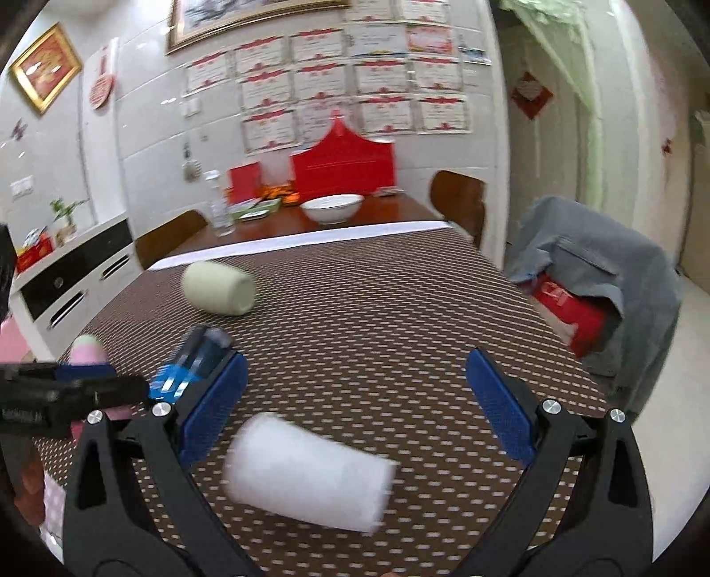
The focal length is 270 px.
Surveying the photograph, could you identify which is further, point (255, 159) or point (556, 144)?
point (556, 144)

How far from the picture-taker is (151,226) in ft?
4.12

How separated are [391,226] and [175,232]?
31.94 inches

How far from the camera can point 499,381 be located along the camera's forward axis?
0.08 metres

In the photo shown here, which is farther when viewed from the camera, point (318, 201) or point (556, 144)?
point (556, 144)

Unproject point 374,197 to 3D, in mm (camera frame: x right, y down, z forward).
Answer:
(68, -294, 1021)

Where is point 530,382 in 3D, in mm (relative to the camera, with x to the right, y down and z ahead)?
(170, 106, 213)

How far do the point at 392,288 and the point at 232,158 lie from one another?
115.7 centimetres

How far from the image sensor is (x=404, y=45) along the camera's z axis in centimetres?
95.1

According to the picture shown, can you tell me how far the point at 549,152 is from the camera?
155.9cm

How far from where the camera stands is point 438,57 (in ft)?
3.21

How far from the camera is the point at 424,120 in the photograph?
44.60 inches

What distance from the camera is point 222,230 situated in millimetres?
820

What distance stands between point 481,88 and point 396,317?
1358mm

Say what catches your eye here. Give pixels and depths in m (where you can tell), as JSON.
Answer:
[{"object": "white bowl", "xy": [330, 207]}, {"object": "glass bottle", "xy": [219, 204]}, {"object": "grey jacket", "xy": [594, 275]}, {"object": "white cup", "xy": [306, 473], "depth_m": 0.120}]

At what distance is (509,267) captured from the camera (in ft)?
2.05

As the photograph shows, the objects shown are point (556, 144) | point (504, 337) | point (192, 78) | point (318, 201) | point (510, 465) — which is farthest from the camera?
point (556, 144)

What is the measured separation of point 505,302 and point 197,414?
36.7cm
